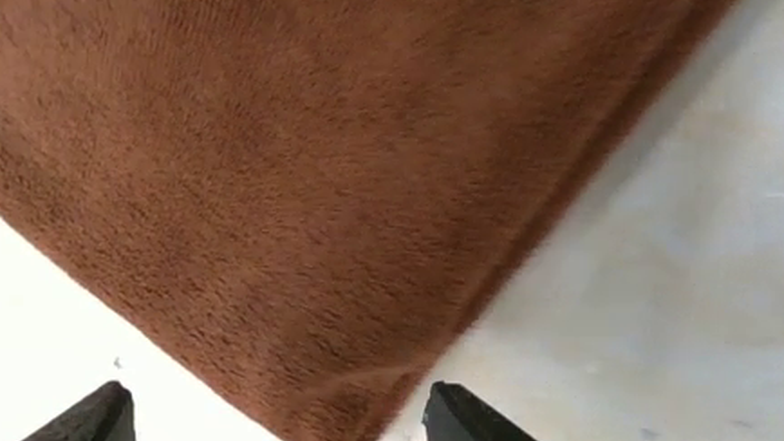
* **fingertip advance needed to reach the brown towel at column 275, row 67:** 0.06m
